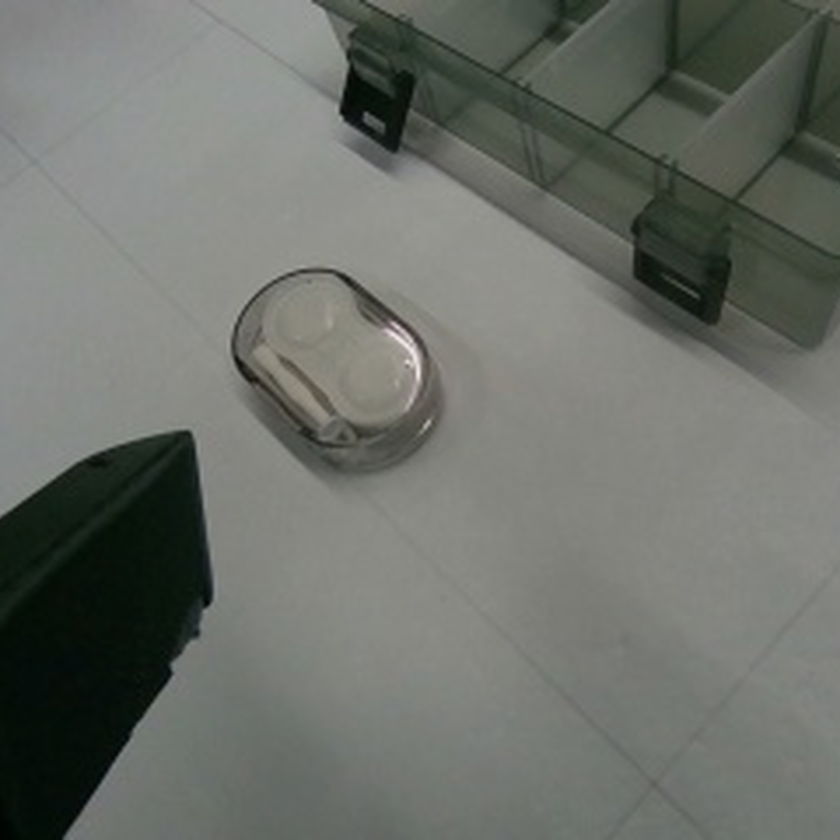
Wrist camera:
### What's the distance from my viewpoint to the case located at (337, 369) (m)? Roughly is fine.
0.20m.

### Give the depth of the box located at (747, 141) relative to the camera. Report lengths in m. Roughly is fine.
0.20m.

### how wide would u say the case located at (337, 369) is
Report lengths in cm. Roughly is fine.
4cm.

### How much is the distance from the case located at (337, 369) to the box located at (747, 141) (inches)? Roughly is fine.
5in.

